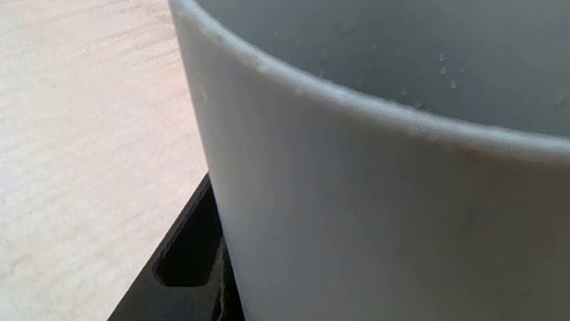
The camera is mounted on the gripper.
Q: Verify: point (107, 12) has smaller depth from the camera than point (88, 129). (Y/N)
A: N
Q: checking depth order, point (99, 137) or point (16, 258) nearer the camera?
A: Point (16, 258)
Q: What is the distance between the camera and point (126, 229)?
A: 0.229 m
Q: Find the distance between point (53, 49) and the camera.
A: 0.354 m
Q: Depth to point (123, 5), please.
A: 0.417 m
